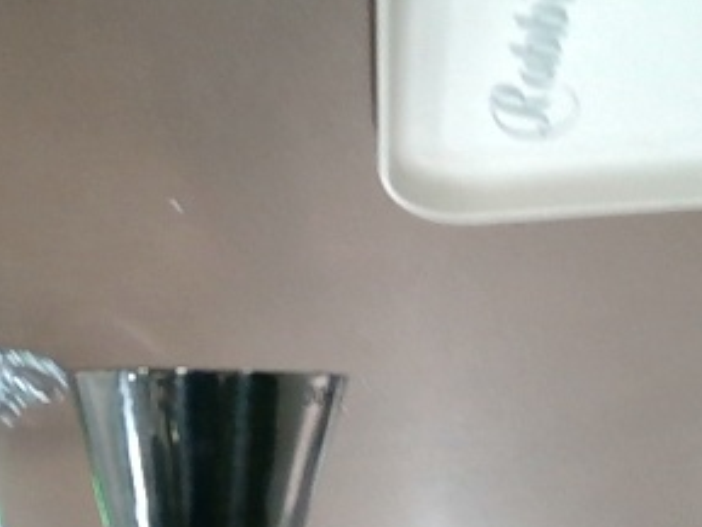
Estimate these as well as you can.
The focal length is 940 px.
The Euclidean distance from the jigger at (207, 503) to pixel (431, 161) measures 22.9 centimetres.
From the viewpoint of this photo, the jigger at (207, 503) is 11.3 centimetres away.
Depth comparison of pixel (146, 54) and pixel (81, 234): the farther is pixel (81, 234).
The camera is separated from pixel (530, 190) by 34.1 centimetres.
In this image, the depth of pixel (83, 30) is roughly 27.1 centimetres.
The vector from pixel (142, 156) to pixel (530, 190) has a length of 13.5 centimetres.
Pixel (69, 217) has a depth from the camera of 35.4 centimetres.
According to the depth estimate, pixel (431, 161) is 32.9 centimetres from the camera.
